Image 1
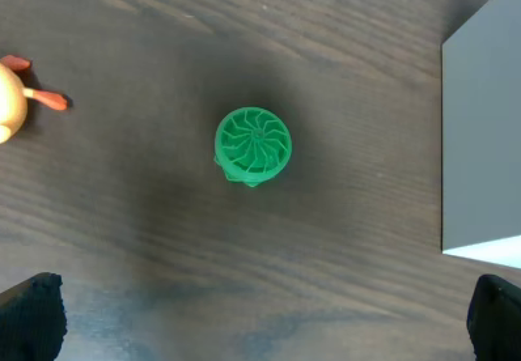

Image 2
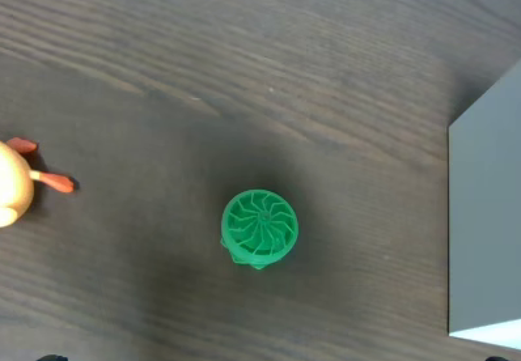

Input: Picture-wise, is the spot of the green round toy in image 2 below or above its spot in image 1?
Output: Below.
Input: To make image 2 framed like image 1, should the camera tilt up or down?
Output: Down.
